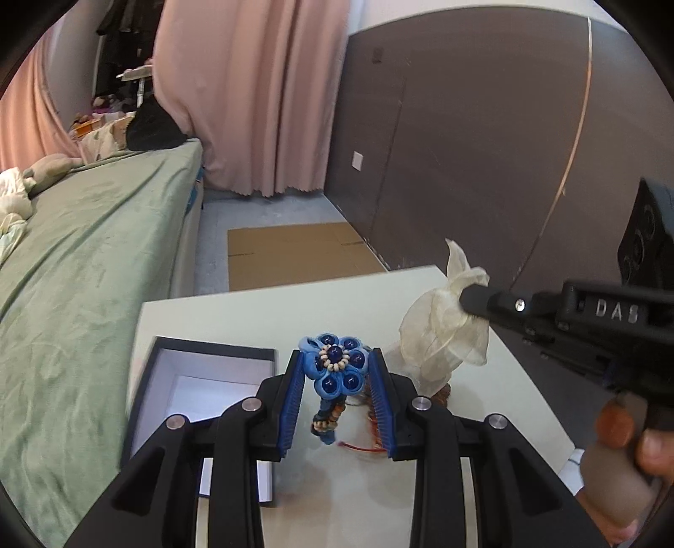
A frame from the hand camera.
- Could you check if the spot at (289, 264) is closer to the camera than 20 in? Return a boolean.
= false
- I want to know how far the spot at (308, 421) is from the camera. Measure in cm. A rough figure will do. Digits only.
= 21
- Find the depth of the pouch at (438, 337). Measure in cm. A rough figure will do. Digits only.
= 14
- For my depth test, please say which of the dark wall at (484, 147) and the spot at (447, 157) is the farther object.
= spot at (447, 157)
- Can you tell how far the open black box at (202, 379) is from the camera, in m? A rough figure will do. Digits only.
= 0.21
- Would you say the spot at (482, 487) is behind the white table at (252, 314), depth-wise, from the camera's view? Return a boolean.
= false
